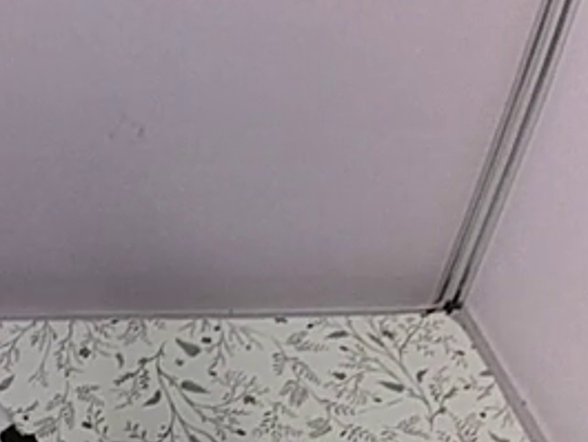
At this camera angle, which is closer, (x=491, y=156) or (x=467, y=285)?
(x=491, y=156)

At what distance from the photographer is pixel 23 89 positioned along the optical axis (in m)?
0.726

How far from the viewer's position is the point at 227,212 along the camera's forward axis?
872 mm

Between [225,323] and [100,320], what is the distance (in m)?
0.143

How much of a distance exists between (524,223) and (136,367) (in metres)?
0.483

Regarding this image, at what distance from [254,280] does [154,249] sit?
0.446 ft

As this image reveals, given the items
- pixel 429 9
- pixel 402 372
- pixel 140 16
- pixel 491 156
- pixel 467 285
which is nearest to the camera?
pixel 140 16

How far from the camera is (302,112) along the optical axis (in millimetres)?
824

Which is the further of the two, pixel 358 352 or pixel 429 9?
pixel 358 352

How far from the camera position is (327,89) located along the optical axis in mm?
817

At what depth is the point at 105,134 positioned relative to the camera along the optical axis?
30.59 inches

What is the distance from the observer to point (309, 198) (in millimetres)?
888

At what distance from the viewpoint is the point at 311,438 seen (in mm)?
740

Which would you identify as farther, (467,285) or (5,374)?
(467,285)

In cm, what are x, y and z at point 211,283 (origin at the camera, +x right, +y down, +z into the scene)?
(-10.0, 7.6, 92.1)

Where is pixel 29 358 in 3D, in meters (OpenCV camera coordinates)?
(-0.277, 0.142, 0.752)

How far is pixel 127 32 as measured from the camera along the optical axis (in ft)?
2.375

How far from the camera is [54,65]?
2.371ft

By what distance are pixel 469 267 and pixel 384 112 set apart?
0.270 metres

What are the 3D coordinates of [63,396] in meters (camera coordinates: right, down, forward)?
(-0.231, 0.174, 0.719)

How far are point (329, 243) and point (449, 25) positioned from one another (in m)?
0.302

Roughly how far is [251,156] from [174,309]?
0.750 ft

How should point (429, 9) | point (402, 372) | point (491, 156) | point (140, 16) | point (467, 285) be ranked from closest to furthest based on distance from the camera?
point (140, 16)
point (429, 9)
point (402, 372)
point (491, 156)
point (467, 285)
